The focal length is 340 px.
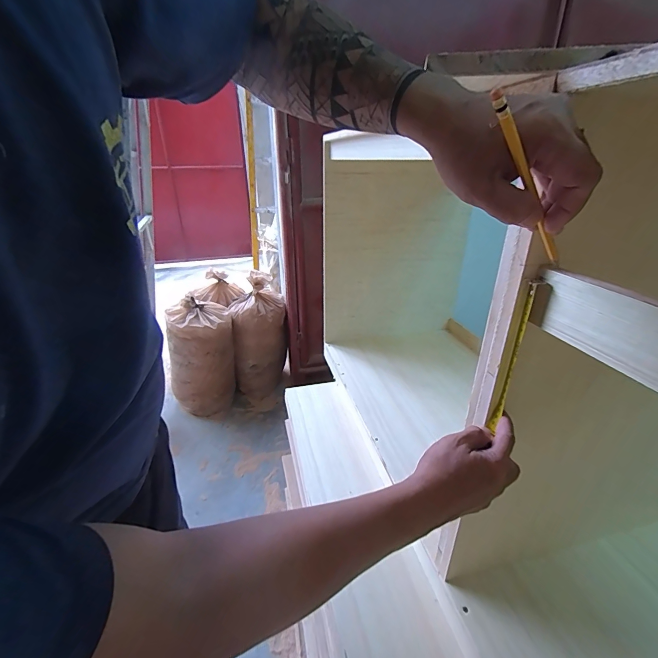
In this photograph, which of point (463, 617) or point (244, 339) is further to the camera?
point (244, 339)

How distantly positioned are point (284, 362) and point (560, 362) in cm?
150.0

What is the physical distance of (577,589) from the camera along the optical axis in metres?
0.57

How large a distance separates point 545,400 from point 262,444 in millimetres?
1160

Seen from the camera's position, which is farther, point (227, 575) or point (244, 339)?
point (244, 339)

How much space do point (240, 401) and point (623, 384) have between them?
5.057 feet

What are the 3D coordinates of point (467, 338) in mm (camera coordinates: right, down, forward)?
(539, 36, 1337)

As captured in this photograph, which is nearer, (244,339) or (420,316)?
(420,316)

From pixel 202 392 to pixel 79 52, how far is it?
157.9cm

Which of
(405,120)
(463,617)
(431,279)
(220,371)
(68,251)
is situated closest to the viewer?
(68,251)

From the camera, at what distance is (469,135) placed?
10.31 inches

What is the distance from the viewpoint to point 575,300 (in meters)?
0.33

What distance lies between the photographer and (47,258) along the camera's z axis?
0.21 metres

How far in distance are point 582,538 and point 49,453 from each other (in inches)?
32.52

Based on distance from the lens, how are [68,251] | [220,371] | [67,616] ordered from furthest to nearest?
[220,371]
[68,251]
[67,616]

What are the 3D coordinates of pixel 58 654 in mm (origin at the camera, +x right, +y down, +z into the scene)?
(-130, 156, 165)

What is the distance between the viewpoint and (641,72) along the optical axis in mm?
242

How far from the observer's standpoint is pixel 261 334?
1.68m

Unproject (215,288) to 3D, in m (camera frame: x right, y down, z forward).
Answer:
(-0.611, -0.216, 1.854)

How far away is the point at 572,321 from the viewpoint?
332mm

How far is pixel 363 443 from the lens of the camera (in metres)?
0.96

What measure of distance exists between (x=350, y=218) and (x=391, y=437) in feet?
2.39

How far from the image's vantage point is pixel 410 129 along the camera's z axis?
0.30 metres
